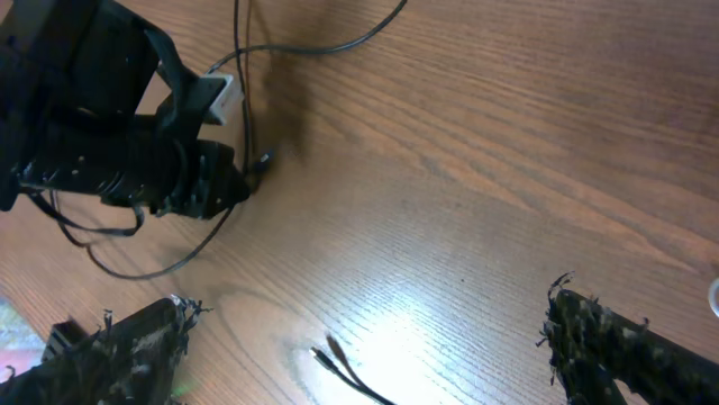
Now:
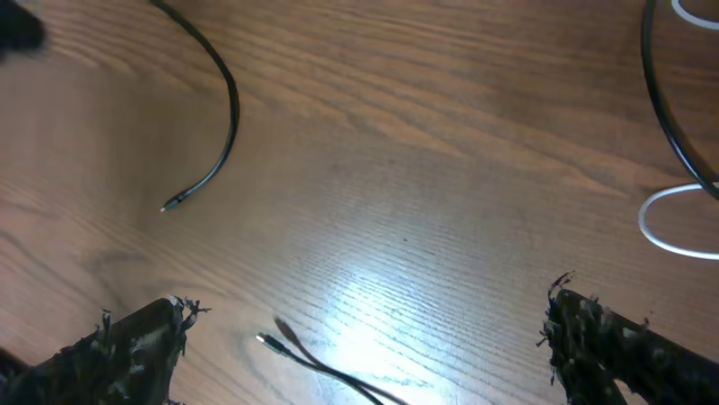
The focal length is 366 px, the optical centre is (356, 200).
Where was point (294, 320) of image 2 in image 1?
[345, 340]
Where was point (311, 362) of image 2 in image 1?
[356, 383]
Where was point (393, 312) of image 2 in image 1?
[442, 347]
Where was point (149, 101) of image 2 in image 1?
[240, 122]
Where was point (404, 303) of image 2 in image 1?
[455, 340]
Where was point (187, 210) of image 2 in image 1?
[259, 223]
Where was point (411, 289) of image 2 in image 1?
[463, 328]
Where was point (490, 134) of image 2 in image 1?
[557, 192]
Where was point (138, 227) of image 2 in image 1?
[212, 232]
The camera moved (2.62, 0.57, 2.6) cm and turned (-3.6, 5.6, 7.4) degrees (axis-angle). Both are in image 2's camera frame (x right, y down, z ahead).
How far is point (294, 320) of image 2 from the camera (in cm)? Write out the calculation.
Same point in image 1: (345, 340)
Lens distortion: small
Corrected for the turn = (345, 340) rotated by (3.6, -5.6, -7.4) degrees = (326, 317)
Shift in x = 326 − 294 = 32 px
Pixels from centre = 326 − 356 = -30 px
Depth = (focal length × move right − pixels from centre × move ahead) / shift = (366 × 2.62 − (-30) × 2.6) / 32 = (958.92 − (-78)) / 32 = 1036.92 / 32 = 32.4 cm
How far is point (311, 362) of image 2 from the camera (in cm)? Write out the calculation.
Same point in image 1: (356, 383)
Lens distortion: small
Corrected for the turn = (356, 383) rotated by (3.6, -5.6, -7.4) degrees = (342, 356)
Shift in x = 342 − 311 = 31 px
Pixels from centre = 342 − 356 = -14 px
Depth = (focal length × move right − pixels from centre × move ahead) / shift = (366 × 2.62 − (-14) × 2.6) / 31 = (958.92 − (-36.4)) / 31 = 995.32 / 31 = 32.1 cm
